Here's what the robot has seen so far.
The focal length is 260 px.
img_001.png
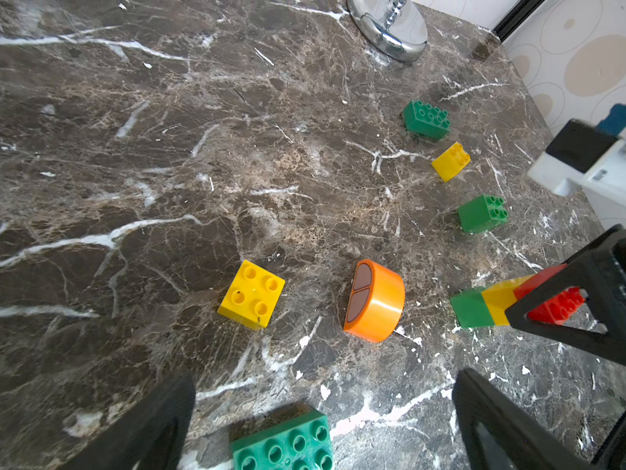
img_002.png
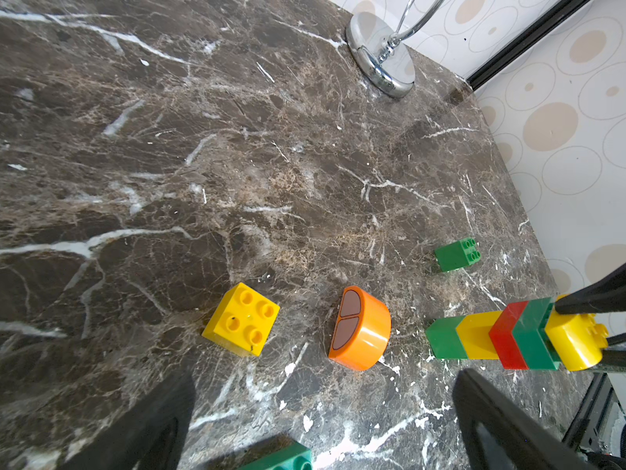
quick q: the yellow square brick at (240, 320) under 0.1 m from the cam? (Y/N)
N

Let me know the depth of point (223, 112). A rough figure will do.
0.25 m

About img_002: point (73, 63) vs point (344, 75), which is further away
point (344, 75)

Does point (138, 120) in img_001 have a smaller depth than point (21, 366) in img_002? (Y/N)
N

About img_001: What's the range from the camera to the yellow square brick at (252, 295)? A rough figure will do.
0.17 m

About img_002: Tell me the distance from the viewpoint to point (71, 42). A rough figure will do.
0.20 m

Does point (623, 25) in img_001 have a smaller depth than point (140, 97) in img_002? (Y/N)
N

